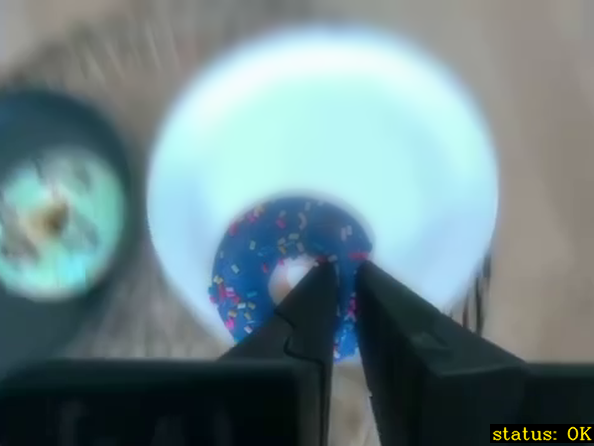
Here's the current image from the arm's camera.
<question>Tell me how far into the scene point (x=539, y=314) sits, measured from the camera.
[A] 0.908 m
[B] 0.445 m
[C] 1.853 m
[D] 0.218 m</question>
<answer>D</answer>
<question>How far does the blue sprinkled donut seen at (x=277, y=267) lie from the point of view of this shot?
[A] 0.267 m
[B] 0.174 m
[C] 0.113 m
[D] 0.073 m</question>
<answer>C</answer>
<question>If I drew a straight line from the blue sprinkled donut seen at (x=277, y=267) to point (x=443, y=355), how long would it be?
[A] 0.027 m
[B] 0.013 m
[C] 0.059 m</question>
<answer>C</answer>
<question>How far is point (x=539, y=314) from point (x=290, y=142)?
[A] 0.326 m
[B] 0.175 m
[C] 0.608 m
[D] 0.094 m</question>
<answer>B</answer>
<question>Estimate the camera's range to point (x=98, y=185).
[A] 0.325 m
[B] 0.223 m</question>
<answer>B</answer>
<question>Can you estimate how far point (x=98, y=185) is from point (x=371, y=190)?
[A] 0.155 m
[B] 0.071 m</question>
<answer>A</answer>
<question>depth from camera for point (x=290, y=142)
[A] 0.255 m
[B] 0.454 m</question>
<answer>A</answer>
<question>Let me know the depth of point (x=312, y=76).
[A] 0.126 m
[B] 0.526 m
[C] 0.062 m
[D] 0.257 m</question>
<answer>D</answer>
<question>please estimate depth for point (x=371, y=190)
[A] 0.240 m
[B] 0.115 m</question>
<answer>A</answer>
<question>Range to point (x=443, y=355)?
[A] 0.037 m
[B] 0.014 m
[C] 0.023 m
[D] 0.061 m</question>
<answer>D</answer>
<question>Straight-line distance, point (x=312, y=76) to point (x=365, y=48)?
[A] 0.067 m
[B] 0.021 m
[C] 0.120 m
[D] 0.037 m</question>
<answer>D</answer>
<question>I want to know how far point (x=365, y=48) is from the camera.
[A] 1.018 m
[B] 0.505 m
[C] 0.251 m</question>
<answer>C</answer>
